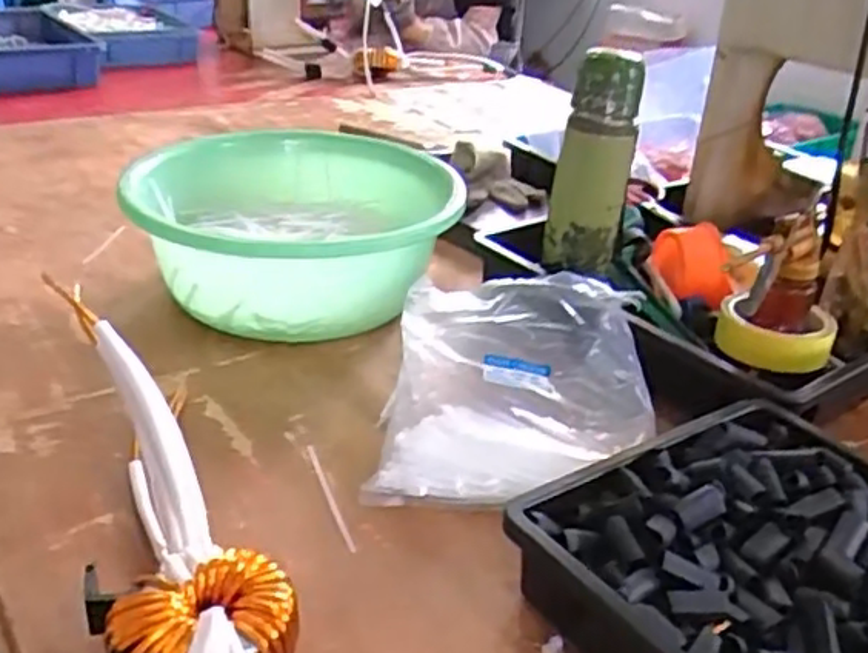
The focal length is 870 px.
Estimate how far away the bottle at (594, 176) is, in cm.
80.8
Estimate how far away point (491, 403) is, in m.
0.631
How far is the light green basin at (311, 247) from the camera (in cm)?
84.9
